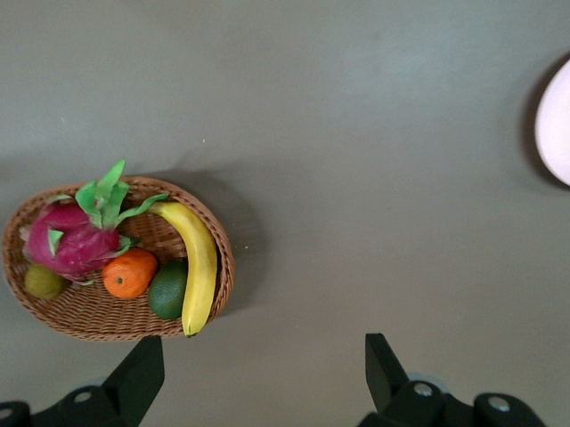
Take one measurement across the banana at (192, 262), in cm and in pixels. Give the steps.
Physical size: about 16.5 cm
Endpoints: (174, 202), (208, 316)
Size in pixels = sqrt((208 - 174)^2 + (316 - 202)^2) = 119 px
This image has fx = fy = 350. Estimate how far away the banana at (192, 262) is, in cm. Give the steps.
Distance from the camera = focal length * physical size / size in pixels = 350 * 16.5 / 119 = 48.5 cm
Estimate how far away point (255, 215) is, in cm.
52.1
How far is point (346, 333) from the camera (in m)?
0.56
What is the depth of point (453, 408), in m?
0.10
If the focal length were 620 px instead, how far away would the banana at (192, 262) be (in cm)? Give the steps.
Distance from the camera = focal length * physical size / size in pixels = 620 * 16.5 / 119 = 86.0 cm
